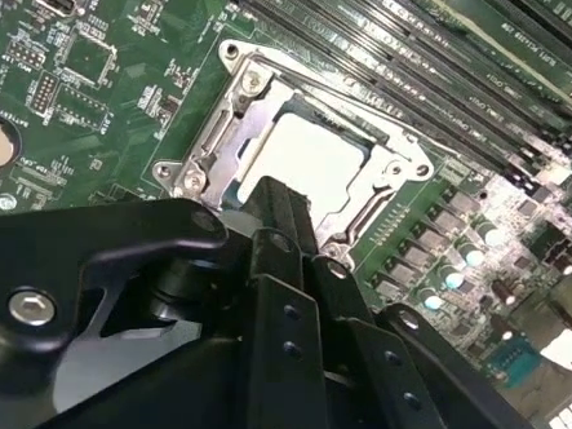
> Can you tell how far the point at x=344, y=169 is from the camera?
Roughly 0.215 metres from the viewpoint.
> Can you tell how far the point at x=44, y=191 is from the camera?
Roughly 0.214 metres from the viewpoint.
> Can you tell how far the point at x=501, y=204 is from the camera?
Roughly 0.240 metres from the viewpoint.
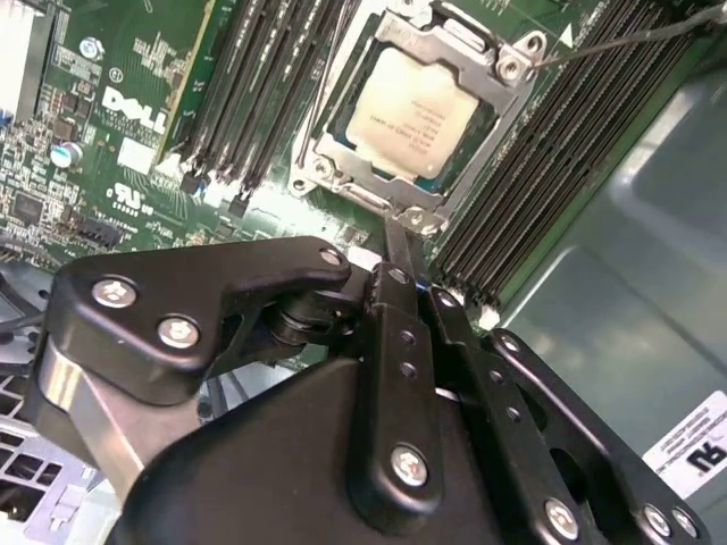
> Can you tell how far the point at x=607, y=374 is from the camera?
Roughly 0.161 metres from the viewpoint.
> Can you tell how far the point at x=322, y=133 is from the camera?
Roughly 0.185 metres from the viewpoint.
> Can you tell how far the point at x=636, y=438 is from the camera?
Roughly 0.140 metres from the viewpoint.
